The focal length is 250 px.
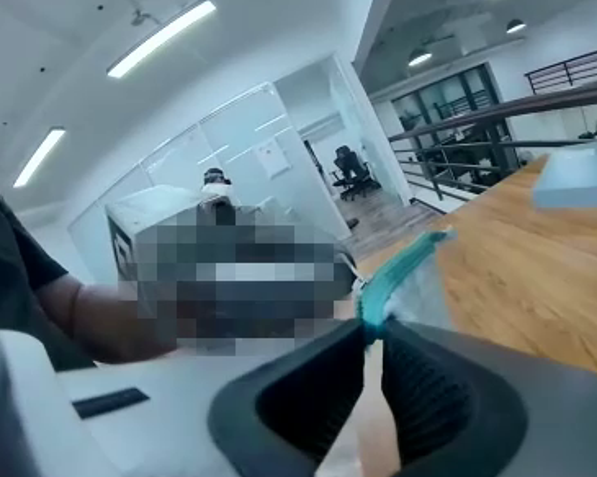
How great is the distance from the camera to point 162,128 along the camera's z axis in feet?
10.369

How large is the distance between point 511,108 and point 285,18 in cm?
303.5

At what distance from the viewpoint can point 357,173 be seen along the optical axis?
490.4 cm

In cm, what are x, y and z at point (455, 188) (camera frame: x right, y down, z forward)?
(174.9, -53.6, 235.8)

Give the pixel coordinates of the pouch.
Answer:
[404,258]

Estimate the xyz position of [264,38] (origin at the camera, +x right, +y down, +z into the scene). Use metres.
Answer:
(-0.603, -2.463, 2.622)

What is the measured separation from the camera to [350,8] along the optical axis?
1.795 meters

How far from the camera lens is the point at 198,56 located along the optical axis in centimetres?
275.1

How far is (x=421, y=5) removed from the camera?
309.1 cm

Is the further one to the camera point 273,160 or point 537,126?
point 537,126

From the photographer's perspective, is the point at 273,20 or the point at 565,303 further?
the point at 273,20

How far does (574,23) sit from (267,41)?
660.8cm

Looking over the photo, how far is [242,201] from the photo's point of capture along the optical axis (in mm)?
3388

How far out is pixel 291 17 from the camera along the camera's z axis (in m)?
2.473

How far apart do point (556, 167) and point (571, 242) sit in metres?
0.303

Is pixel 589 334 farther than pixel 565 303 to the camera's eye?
No

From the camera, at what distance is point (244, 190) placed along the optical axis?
10.939ft

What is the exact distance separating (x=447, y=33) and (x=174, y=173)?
5.768 meters
